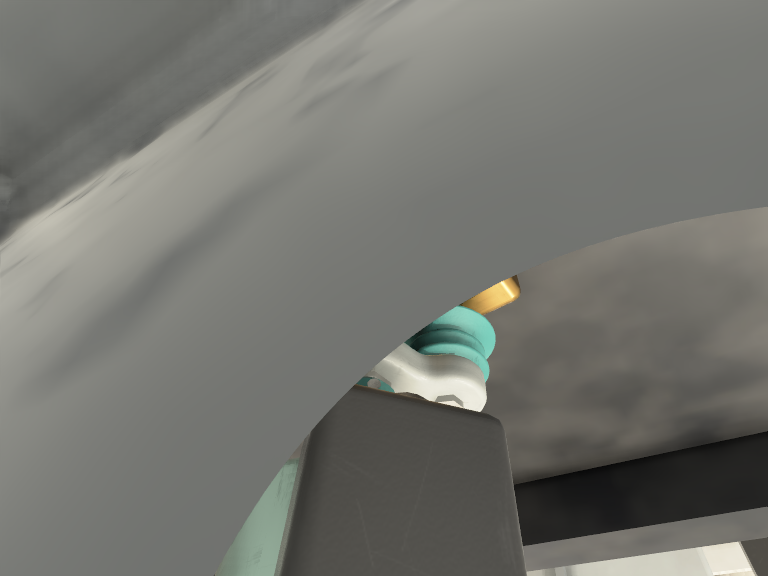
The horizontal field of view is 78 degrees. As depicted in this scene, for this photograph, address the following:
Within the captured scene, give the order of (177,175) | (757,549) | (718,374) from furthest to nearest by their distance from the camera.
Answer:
(757,549)
(718,374)
(177,175)

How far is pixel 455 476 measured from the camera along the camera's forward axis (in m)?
0.07

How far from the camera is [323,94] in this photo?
0.07m

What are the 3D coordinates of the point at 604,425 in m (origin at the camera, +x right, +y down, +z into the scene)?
(0.129, 0.081, 0.277)

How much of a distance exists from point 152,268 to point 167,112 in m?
0.13

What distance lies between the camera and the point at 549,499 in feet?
1.01

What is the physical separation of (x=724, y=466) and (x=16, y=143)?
376 millimetres

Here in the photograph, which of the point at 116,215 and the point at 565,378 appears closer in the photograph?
the point at 116,215

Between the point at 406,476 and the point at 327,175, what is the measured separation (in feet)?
0.15

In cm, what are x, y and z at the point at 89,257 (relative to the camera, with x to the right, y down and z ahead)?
(-4.2, -0.4, 6.8)

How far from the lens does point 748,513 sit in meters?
0.26

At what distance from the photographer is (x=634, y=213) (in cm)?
1.8

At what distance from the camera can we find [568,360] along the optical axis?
0.798 feet

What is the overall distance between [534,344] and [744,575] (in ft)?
9.79

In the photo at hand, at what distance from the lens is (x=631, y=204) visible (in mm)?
19

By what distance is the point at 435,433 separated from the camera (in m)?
0.07

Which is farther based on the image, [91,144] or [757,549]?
[757,549]

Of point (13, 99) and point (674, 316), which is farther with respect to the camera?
point (674, 316)

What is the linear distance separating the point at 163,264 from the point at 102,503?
0.091 feet

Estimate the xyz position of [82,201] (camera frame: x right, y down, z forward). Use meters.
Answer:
(-0.082, -0.024, 0.129)

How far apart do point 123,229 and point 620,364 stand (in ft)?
0.79

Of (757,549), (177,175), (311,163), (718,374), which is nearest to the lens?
(311,163)

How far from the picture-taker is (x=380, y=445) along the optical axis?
0.225 feet
